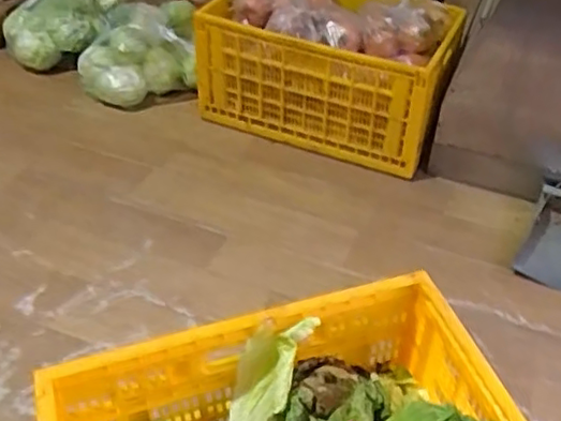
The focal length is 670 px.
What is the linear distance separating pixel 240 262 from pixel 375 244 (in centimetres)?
28.8

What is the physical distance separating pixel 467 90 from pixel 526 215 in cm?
31.3

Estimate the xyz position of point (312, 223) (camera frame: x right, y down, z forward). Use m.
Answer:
(0.072, 0.028, 1.501)

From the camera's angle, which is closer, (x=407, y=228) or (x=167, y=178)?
(x=407, y=228)

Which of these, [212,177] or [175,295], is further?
[212,177]

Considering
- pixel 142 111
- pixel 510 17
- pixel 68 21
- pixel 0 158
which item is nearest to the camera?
pixel 510 17

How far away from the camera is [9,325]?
128.4 centimetres

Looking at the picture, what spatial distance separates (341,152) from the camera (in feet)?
5.392

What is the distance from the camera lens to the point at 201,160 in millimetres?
1676

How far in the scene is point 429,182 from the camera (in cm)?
154.7

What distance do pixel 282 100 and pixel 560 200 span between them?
0.690 meters

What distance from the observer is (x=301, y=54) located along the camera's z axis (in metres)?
1.528

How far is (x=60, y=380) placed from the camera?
0.611 meters

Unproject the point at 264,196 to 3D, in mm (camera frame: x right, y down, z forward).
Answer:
(-36, -33, 1554)

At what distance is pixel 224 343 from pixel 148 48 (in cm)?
155.8

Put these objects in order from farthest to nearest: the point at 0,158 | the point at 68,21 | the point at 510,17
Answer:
the point at 68,21, the point at 0,158, the point at 510,17

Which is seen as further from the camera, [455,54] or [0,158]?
[0,158]

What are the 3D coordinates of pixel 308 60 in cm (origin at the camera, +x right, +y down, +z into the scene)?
(6.4, -34.5, 153.1)

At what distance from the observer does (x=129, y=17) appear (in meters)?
2.114

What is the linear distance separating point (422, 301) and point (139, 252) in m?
0.887

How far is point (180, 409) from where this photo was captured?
69.7cm

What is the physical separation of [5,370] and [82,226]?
0.380m

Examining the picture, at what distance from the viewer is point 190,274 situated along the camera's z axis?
1390 mm
